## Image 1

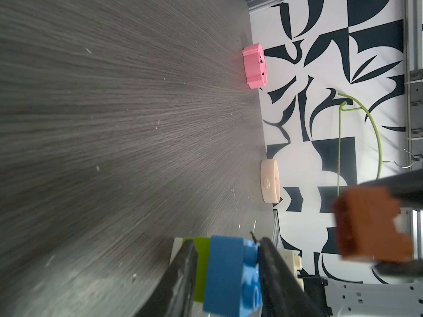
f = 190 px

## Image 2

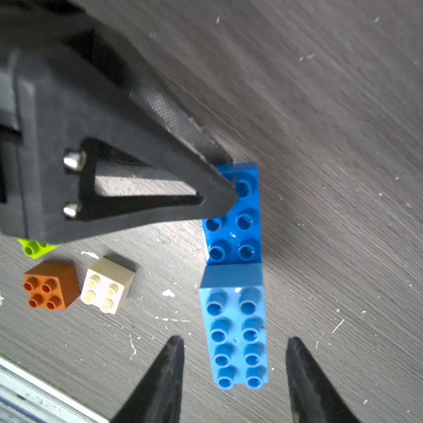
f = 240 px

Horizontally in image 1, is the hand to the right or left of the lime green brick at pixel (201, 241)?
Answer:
right
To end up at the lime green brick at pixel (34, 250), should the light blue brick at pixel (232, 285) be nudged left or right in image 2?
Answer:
left
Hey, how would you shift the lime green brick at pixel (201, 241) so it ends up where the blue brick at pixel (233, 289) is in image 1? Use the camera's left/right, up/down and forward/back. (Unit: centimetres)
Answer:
1.5 right / 1.3 down / 1.4 back
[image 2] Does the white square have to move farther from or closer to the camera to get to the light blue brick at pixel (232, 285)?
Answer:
closer
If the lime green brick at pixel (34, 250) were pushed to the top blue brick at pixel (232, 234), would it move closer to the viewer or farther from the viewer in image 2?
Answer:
closer
